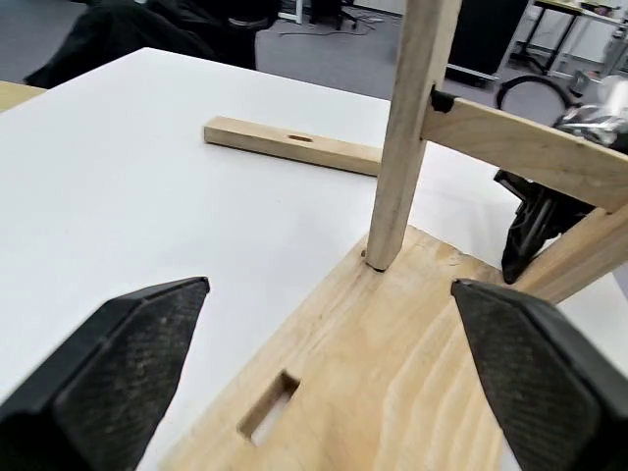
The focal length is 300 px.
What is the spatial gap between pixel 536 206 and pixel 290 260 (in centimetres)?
19.3

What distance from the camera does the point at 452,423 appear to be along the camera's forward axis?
0.526ft

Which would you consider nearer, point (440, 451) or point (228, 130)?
point (440, 451)

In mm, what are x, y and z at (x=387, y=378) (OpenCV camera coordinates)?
(37, 70, 172)

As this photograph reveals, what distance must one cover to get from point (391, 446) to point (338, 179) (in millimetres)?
263

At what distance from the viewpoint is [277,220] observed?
0.912 ft

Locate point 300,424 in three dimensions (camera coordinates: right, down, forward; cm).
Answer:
(-1.1, 8.4, 14.9)

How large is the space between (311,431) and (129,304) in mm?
118

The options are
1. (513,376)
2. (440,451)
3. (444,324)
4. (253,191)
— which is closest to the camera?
(513,376)

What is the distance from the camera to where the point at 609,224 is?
15.2cm

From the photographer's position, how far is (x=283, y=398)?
0.546 ft

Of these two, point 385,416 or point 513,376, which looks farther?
point 385,416

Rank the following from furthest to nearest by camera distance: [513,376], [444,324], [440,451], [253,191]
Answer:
[253,191] → [444,324] → [440,451] → [513,376]

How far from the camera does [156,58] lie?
49.2cm

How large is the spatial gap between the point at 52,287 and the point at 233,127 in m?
0.232

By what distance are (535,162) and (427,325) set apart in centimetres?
11.5

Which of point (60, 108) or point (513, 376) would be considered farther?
point (60, 108)

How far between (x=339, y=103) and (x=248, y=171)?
0.789 ft

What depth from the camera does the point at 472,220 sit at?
1.057ft

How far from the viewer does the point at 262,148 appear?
33.9cm

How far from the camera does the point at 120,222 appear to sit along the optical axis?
0.249m

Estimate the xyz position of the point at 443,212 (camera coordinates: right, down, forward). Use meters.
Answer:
(0.131, -0.049, 0.324)

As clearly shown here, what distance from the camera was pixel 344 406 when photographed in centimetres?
15.7
